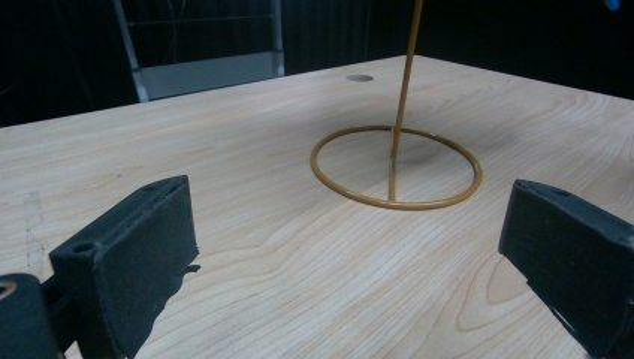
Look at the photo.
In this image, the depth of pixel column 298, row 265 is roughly eight inches.
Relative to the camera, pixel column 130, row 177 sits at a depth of twelve inches.
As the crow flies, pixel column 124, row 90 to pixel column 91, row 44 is nine inches.
